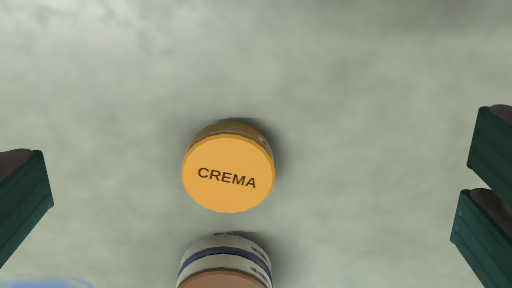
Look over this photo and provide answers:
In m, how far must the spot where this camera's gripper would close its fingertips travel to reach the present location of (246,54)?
0.156

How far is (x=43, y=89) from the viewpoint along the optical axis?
0.932 ft

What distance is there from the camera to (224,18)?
262mm

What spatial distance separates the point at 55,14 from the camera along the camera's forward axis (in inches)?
10.27

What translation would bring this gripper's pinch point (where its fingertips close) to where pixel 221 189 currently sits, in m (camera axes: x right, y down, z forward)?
(-0.023, 0.021, 0.164)

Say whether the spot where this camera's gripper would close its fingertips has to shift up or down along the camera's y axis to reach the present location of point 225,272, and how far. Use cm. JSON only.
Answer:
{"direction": "down", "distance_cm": 7.9}

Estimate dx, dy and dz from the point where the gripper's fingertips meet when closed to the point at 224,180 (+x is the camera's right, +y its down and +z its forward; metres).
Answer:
(-0.021, 0.014, 0.160)

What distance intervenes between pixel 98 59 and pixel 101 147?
0.063 m

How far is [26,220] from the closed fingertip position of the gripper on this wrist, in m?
0.063

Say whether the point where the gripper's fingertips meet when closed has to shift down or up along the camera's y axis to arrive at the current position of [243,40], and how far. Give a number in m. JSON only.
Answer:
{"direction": "up", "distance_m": 0.072}

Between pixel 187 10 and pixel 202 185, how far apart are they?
0.362ft

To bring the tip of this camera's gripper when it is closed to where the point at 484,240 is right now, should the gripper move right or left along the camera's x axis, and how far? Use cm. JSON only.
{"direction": "right", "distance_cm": 6.1}

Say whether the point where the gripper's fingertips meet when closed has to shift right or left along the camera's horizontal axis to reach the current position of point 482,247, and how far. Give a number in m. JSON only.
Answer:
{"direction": "right", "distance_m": 0.060}

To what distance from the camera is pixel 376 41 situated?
0.881 feet

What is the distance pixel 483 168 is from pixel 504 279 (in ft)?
0.092

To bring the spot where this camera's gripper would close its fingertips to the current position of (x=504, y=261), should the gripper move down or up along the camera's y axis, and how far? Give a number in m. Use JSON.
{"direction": "down", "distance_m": 0.019}

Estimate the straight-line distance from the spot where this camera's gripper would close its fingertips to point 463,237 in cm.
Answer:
6.3

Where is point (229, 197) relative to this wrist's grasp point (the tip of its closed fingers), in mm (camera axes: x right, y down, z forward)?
(-18, 26, 167)

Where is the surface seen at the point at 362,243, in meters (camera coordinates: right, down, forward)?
(0.083, 0.078, 0.347)

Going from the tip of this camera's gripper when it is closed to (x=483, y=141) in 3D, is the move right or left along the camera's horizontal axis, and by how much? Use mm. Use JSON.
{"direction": "right", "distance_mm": 60}
